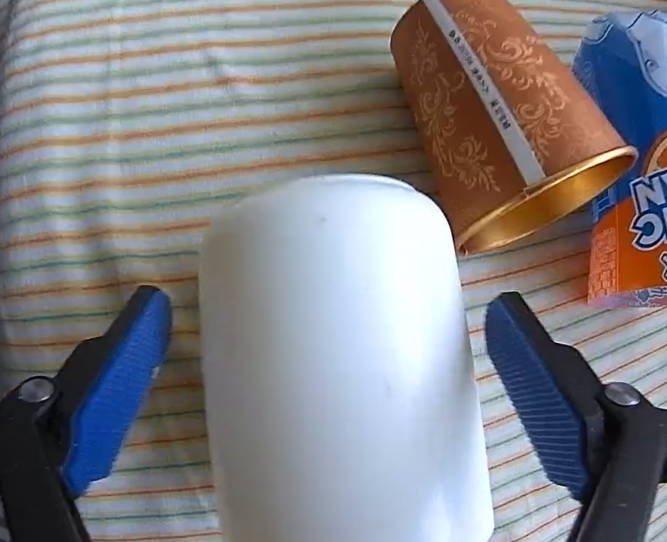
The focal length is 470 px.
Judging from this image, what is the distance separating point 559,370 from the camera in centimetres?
8.5

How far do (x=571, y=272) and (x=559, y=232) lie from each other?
0.018 meters

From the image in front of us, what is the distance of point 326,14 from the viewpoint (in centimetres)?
18.5

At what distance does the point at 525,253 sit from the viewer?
18.4cm

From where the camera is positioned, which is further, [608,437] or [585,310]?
[585,310]

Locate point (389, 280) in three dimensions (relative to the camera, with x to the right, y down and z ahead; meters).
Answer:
(0.012, 0.002, 0.101)

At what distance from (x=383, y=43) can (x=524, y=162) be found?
10.0 centimetres

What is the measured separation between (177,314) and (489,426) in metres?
0.121

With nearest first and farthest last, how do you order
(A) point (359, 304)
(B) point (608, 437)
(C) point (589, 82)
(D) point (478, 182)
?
1. (B) point (608, 437)
2. (A) point (359, 304)
3. (D) point (478, 182)
4. (C) point (589, 82)

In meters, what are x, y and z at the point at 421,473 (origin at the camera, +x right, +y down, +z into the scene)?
(0.018, 0.043, 0.091)

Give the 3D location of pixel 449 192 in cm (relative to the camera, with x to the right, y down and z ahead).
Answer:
(3.7, -2.4, 14.4)

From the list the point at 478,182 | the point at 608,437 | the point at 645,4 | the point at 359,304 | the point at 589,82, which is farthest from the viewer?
the point at 645,4

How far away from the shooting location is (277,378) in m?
0.096

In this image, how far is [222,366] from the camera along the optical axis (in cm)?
10.4

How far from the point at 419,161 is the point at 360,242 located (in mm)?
93

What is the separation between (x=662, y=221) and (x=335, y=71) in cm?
14.1

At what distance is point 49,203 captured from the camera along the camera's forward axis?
15.1cm

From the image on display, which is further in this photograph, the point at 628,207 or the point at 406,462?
the point at 628,207

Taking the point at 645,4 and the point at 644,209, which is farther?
the point at 645,4

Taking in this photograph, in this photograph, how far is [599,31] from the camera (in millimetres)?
160

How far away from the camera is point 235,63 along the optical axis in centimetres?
17.4

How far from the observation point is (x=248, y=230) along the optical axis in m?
0.106

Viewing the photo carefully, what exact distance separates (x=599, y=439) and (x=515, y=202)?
0.238 feet
